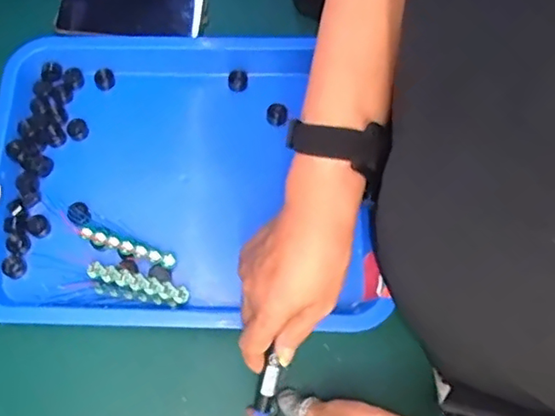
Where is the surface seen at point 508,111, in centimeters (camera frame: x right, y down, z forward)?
(8.8, -3.8, 23.9)

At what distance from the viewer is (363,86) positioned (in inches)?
15.71

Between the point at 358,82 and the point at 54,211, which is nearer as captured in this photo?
the point at 358,82

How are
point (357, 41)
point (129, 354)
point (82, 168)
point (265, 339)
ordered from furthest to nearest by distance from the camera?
1. point (82, 168)
2. point (129, 354)
3. point (265, 339)
4. point (357, 41)

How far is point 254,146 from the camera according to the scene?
2.015ft

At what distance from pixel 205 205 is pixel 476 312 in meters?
0.300

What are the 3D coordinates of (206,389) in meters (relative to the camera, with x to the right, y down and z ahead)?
(-0.065, 0.163, 0.523)

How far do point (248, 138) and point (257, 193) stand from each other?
61mm

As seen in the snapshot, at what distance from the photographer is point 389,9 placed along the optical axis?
1.233 ft

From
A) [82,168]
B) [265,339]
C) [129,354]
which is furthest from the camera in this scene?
[82,168]

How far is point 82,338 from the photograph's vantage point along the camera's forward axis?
1.797ft

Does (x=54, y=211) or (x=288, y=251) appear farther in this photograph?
(x=54, y=211)

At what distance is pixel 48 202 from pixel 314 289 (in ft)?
0.954

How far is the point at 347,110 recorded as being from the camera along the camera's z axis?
16.00 inches

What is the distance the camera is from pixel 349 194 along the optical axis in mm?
414

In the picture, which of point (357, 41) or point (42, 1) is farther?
point (42, 1)

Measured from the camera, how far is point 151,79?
619 mm

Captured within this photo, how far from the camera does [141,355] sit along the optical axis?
54.2 centimetres

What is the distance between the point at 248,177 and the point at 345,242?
214mm

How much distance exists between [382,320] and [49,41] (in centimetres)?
43.2

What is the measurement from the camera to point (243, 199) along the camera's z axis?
0.604 metres

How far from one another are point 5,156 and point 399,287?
380 millimetres

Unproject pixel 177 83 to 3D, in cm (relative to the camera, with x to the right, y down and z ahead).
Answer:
(-10.8, -13.4, 62.2)
